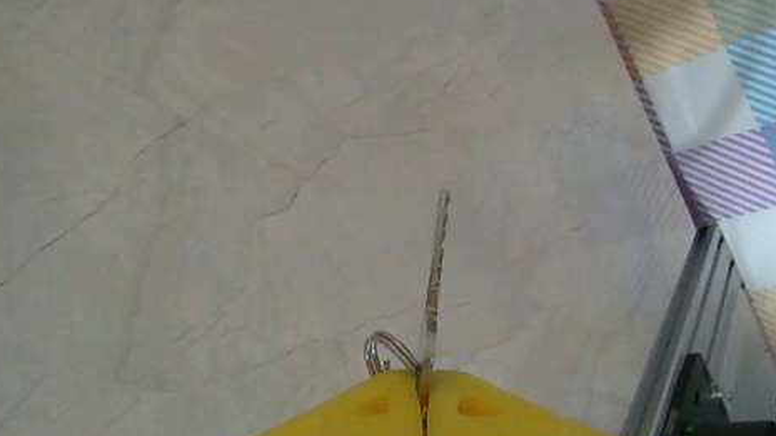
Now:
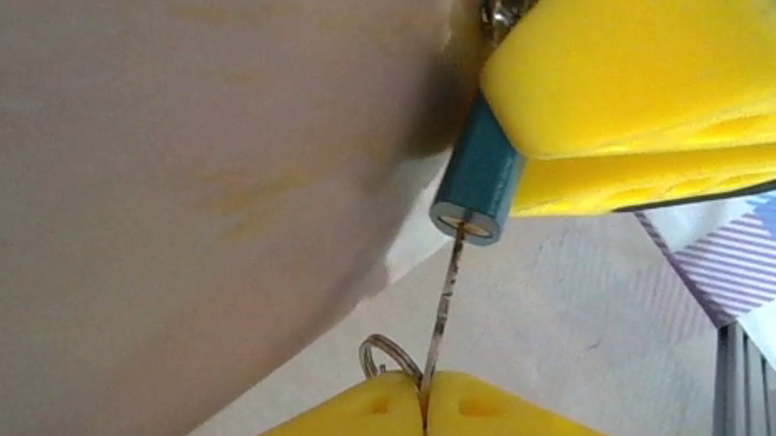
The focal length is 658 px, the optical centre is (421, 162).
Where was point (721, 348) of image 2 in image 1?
[696, 246]
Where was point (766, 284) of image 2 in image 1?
[754, 197]
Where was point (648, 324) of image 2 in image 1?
[632, 216]
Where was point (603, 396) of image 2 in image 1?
[575, 271]
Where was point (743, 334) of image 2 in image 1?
[720, 237]
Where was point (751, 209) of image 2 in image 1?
[758, 126]
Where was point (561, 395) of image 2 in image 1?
[539, 265]
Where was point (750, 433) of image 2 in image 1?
[699, 321]
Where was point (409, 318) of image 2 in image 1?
[421, 183]
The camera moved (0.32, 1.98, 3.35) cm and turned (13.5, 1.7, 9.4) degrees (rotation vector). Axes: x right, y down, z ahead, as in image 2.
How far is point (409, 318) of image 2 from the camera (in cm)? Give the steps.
In image 1: (421, 183)
Lens distortion: small
With the camera's turn undone = (421, 183) rotated by (-13.5, -1.7, -9.4) degrees = (418, 343)
Disparity in y = 343 − 318 = 25 px
Pixels from centre = 343 − 162 = 181 px
Depth = (focal length × move down − pixels from centre × move ahead) / disparity = (658 × 1.98 − 181 × 3.35) / 25 = (1302.84 − 606.35) / 25 = 696.49 / 25 = 27.9 cm
